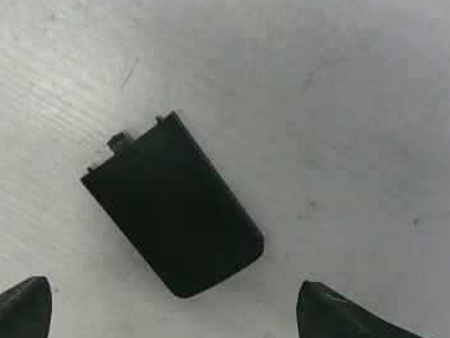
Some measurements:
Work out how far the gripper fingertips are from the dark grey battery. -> Around 1.4 inches to the dark grey battery.
